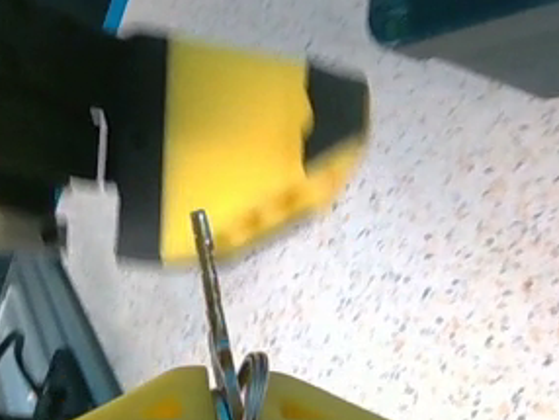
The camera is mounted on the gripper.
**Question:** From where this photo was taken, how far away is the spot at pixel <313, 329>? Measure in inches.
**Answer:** ~14.2 inches.

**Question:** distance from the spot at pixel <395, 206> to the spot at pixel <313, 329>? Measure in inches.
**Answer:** ~2.8 inches.

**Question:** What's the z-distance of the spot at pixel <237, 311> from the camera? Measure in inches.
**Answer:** ~16.3 inches.

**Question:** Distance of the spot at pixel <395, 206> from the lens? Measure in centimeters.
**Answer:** ~33.0 centimeters.

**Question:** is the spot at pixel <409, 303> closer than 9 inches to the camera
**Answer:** No.

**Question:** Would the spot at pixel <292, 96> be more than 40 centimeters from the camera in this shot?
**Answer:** No.

